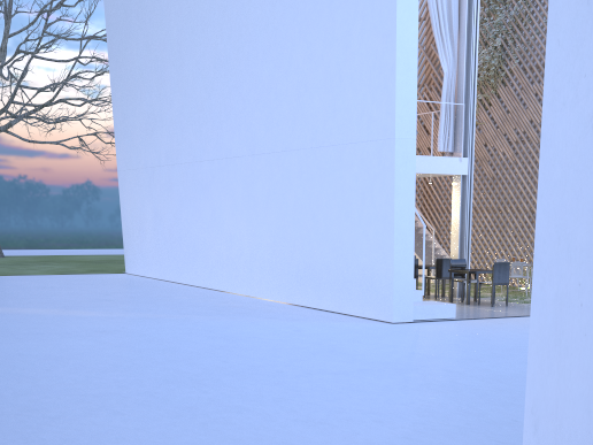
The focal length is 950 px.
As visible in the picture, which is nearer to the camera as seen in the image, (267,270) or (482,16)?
(267,270)

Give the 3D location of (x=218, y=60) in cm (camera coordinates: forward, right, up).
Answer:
(1107, -77, 155)

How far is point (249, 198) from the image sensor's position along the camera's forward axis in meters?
10.5

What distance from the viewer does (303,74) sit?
9273 millimetres

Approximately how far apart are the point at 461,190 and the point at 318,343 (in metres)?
4.30

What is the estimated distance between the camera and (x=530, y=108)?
1205 centimetres

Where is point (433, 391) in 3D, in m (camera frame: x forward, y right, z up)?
(4.71, 0.67, -0.80)

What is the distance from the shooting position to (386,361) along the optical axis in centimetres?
575

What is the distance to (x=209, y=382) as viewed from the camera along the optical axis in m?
5.02

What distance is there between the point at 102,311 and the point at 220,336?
7.39ft

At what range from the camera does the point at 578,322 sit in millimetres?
2994

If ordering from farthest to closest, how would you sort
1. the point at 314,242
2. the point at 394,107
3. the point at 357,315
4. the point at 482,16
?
1. the point at 482,16
2. the point at 314,242
3. the point at 357,315
4. the point at 394,107

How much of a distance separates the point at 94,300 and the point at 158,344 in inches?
143

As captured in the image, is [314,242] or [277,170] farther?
[277,170]

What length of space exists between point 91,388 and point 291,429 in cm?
143

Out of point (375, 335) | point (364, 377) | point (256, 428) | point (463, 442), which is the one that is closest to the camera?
point (463, 442)

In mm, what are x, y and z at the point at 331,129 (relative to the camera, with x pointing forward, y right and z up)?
(8808, 313, 735)

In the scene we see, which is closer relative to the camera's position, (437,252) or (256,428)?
(256,428)

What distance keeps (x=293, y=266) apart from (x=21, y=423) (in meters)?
5.68

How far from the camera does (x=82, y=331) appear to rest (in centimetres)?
733

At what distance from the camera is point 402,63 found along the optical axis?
7.88 metres

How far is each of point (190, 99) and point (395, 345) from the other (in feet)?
19.9

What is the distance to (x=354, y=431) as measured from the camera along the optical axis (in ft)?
12.4
